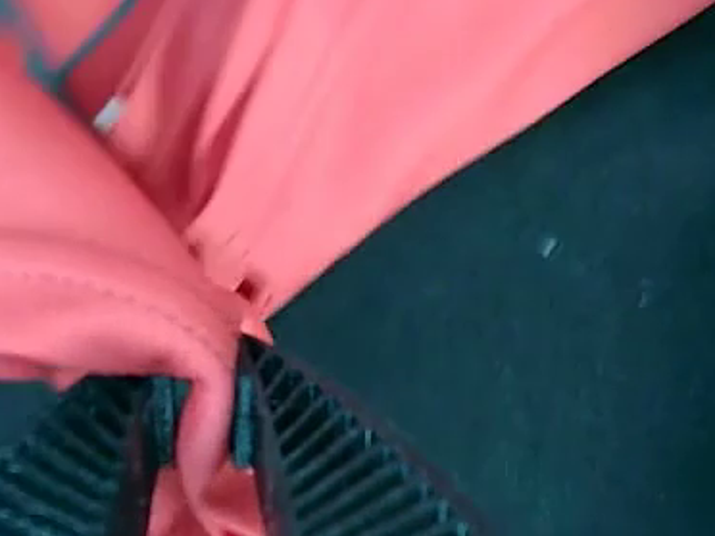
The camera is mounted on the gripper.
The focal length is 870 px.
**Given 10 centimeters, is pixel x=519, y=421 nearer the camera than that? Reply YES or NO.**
NO

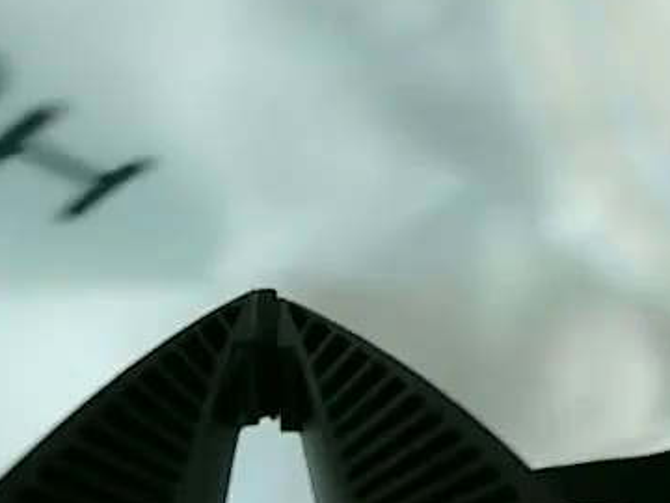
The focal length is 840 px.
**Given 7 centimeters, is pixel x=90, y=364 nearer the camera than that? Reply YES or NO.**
NO

